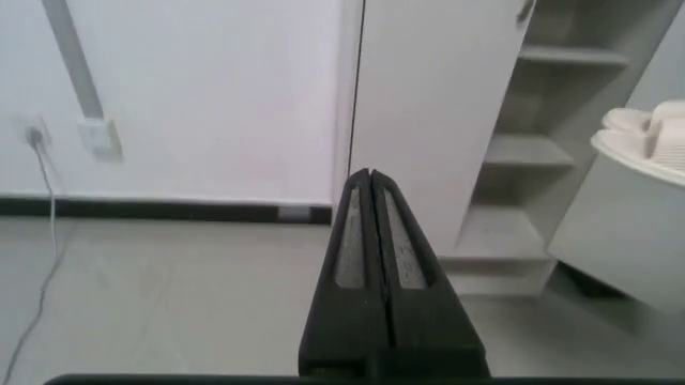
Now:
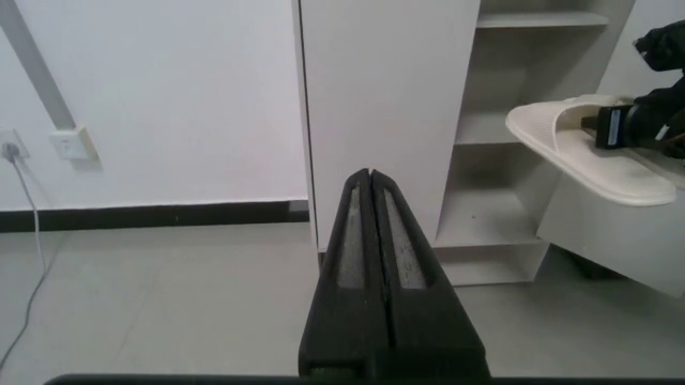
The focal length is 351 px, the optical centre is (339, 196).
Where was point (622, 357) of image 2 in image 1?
[619, 372]
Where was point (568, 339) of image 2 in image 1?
[570, 352]
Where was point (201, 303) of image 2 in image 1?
[219, 299]
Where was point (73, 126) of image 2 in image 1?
[101, 118]
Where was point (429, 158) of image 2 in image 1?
[459, 174]
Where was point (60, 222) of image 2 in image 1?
[73, 211]
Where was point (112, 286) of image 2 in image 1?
[128, 277]
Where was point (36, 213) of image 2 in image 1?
[53, 199]
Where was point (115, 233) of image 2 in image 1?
[129, 225]
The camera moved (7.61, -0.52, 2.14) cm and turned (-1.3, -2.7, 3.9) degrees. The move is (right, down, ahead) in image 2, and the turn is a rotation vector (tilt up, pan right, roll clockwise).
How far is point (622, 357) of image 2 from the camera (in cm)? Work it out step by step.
Same point in image 1: (619, 372)
Lens distortion: small
Without the rotation = (619, 372) rotated by (1.3, 2.7, -3.9) degrees = (656, 349)
Parallax in x = 656 − 622 = 34 px
Pixels from centre = 656 − 339 = 317 px
Depth = (focal length × move right − pixels from centre × move ahead) ÷ parallax = (351 × 7.61 − 317 × 2.14) ÷ 34 = (2671.11 − 678.38) ÷ 34 = 1992.73 ÷ 34 = 58.6 cm
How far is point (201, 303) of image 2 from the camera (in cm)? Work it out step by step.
Same point in image 1: (219, 299)
Lens distortion: small
Without the rotation = (219, 299) rotated by (1.3, 2.7, -3.9) degrees = (245, 296)
Parallax in x = 245 − 201 = 44 px
Pixels from centre = 245 − 339 = -94 px
Depth = (focal length × move right − pixels from centre × move ahead) ÷ parallax = (351 × 7.61 − (-94) × 2.14) ÷ 44 = (2671.11 − (-201.16)) ÷ 44 = 2872.27 ÷ 44 = 65.3 cm
